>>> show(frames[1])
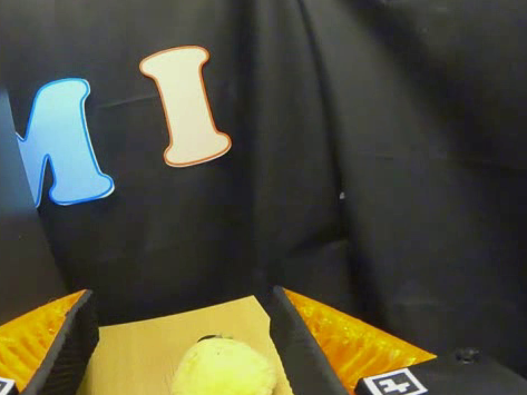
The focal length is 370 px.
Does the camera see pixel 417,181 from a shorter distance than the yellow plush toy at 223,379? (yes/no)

No.

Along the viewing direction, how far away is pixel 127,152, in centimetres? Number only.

73.9

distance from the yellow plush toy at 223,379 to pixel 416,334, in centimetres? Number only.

50.7

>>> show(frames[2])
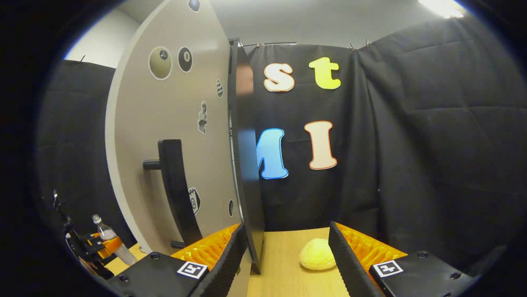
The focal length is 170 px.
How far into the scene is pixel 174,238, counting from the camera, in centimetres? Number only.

14.4

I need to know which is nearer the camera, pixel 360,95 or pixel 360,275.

pixel 360,275

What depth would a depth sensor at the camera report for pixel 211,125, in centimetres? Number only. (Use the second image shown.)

30.2

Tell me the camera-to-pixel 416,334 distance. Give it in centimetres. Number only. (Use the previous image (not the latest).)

75.8

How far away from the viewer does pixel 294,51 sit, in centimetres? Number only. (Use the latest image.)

96.9

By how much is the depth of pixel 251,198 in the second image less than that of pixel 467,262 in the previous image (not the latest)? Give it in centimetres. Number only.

11.4

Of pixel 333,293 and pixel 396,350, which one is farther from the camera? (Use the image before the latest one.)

pixel 333,293

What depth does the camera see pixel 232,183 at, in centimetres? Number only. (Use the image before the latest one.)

86.4

